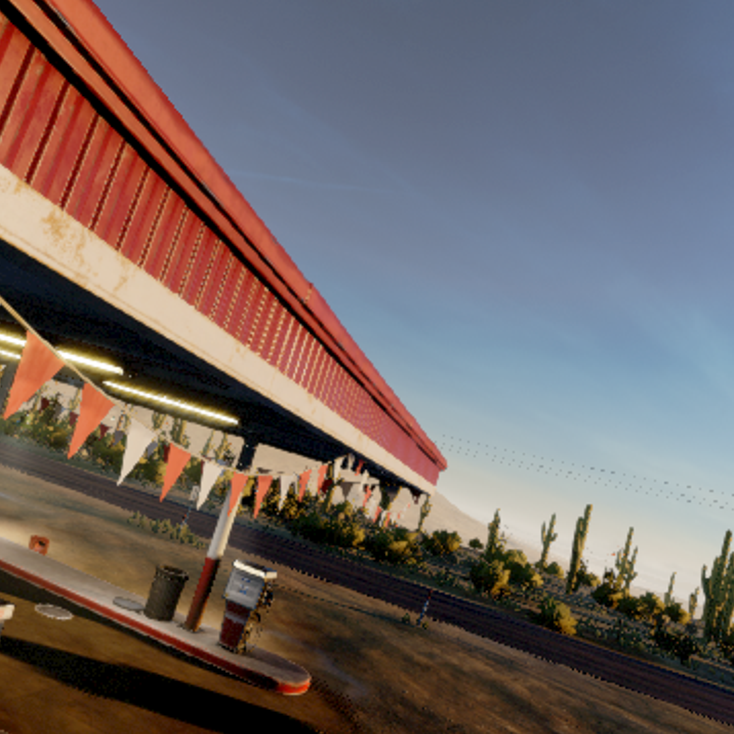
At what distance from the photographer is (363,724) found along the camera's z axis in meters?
10.8

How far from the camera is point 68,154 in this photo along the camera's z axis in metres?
2.19

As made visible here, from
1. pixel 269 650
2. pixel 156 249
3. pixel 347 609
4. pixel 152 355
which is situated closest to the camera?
pixel 156 249

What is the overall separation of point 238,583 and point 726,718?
16.1 meters

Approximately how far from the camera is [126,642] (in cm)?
1073

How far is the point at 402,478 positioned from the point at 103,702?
5.19 meters

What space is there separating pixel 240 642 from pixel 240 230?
10.3 meters

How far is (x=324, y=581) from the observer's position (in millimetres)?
22349

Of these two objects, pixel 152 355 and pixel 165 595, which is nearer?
pixel 152 355

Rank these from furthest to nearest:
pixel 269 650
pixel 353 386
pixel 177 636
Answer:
1. pixel 269 650
2. pixel 177 636
3. pixel 353 386

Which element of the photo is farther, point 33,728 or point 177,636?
point 177,636

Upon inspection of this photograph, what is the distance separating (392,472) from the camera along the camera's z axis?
30.4 ft

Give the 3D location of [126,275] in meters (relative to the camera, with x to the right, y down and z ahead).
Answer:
(-1.01, -0.37, 2.61)

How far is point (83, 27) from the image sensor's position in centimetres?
200

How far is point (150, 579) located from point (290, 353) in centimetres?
1304

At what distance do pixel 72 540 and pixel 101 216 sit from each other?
1668 cm

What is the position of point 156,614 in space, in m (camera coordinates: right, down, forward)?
(-4.01, 4.65, 11.89)

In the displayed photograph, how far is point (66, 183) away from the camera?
7.26 feet

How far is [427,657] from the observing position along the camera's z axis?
16154 mm

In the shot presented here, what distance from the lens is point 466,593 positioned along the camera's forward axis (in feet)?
106

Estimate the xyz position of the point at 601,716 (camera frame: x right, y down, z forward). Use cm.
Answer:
(531, 813, 1580)

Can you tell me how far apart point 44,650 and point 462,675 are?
9867 mm

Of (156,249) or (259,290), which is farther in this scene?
(259,290)
